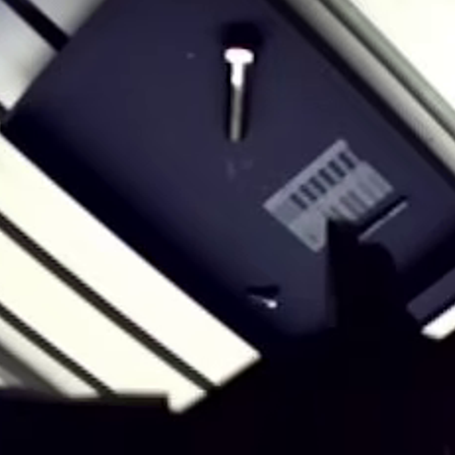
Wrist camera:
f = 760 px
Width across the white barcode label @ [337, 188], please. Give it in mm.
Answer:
Approximately 48 mm.
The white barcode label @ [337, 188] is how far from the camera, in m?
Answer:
Approximately 0.35 m.
